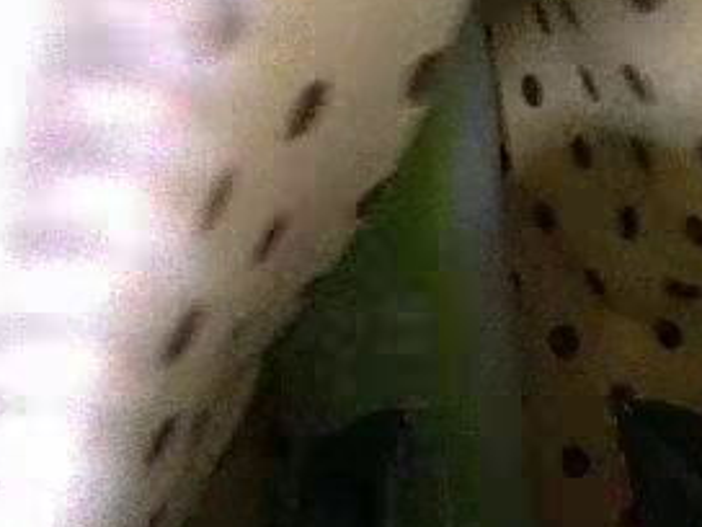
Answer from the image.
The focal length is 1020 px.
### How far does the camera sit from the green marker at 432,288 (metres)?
Approx. 0.101 m

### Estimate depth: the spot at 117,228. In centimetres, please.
Approx. 6.5 cm

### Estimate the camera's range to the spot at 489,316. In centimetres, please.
Approx. 10.3 cm

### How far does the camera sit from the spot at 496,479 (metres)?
Approx. 0.102 m

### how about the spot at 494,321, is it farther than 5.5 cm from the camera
Yes

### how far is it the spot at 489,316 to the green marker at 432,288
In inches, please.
Approx. 0.3 in

